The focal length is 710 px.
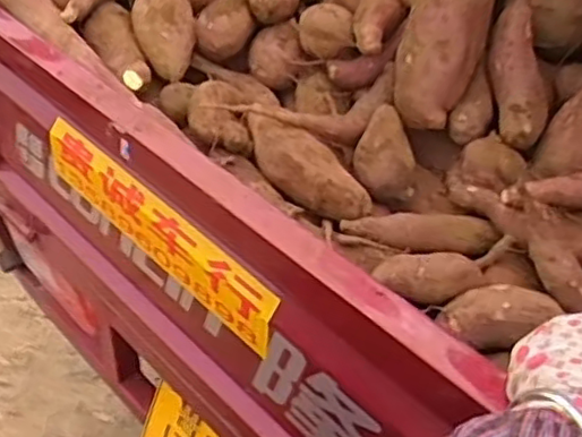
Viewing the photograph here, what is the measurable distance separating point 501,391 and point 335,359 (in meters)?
0.164

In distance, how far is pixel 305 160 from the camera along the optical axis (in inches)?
30.90

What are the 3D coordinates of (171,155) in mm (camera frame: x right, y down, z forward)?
(-116, -61, 692)

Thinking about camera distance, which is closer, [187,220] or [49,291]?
[187,220]

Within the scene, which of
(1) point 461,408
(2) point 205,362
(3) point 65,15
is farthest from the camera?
(3) point 65,15

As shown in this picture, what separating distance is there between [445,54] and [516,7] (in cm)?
13.6

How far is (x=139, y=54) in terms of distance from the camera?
93.5 centimetres

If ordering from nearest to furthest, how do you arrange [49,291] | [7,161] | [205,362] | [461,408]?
1. [461,408]
2. [205,362]
3. [7,161]
4. [49,291]

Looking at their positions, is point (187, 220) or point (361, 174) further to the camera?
point (361, 174)

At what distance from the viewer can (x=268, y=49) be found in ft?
3.299

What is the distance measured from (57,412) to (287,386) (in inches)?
45.37

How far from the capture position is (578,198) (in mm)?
742

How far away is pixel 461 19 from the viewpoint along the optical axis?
82.9 centimetres

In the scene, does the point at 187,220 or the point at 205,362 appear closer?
the point at 187,220

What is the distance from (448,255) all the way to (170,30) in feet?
1.651

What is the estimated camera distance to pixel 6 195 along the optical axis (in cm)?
112.3

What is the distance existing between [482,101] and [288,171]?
0.823 feet

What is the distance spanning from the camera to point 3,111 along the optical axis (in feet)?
3.366

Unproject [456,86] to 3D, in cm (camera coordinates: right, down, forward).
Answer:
(19.6, -15.6, 83.9)

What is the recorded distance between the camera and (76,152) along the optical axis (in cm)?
88.2

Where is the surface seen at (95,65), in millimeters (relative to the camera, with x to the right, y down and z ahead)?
(-240, -189, 871)

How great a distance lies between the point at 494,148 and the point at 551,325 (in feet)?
1.141

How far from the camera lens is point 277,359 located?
69.0cm
